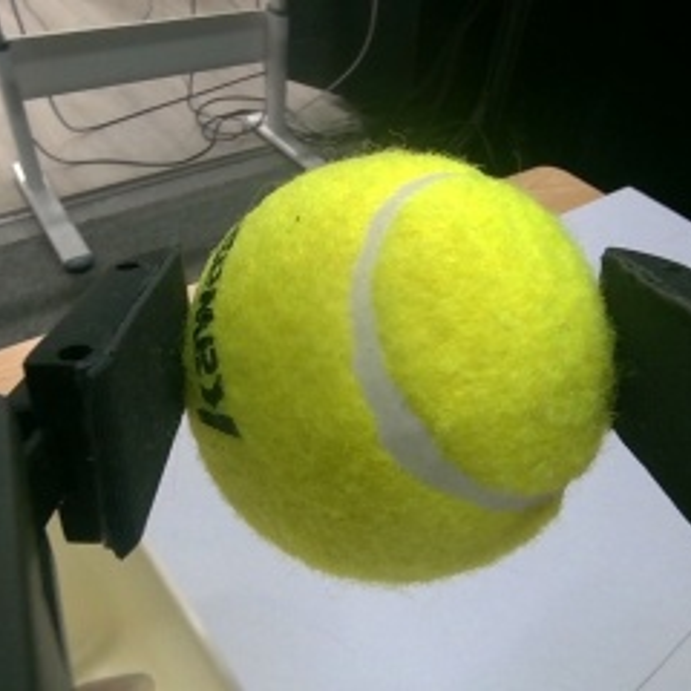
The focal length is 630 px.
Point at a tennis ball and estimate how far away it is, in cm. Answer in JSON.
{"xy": [398, 341], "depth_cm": 8.1}
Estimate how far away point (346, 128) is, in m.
2.280
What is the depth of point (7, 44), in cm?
143.3
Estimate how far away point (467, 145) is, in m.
1.660
